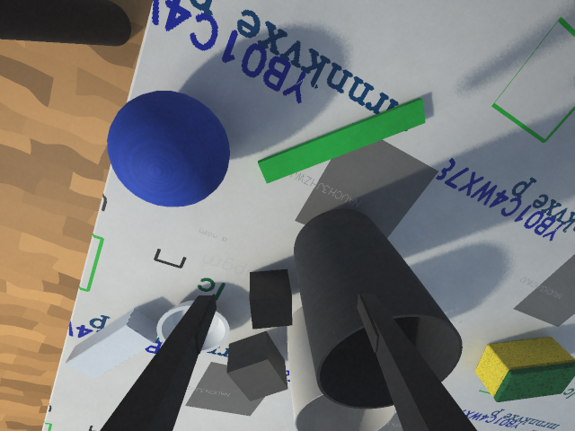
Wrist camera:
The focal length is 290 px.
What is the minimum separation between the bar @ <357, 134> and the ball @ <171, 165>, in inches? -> 1.1
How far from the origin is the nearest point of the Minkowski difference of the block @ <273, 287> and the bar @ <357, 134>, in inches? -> 3.5
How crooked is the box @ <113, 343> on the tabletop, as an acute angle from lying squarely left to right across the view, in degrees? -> 34
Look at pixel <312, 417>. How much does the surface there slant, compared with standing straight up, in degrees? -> 0
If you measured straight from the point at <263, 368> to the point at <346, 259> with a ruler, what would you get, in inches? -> 6.6
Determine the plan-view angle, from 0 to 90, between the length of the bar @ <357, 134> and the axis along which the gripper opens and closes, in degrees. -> 20
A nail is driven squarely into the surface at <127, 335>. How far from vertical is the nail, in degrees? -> 0
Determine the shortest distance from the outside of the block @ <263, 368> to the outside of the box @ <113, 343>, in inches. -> 2.8
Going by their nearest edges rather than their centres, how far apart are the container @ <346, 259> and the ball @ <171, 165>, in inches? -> 3.2
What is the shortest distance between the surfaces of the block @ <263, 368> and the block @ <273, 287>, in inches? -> 1.8
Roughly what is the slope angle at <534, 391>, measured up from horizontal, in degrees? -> 0
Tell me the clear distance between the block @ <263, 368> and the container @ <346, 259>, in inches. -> 3.2
